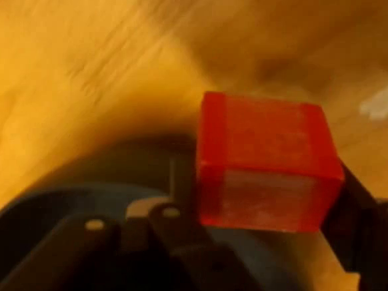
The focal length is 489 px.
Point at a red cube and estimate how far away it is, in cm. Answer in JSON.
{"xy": [269, 139], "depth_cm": 15.7}
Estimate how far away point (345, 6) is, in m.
0.19
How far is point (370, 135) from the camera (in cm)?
22.4
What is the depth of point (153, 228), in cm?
12.0
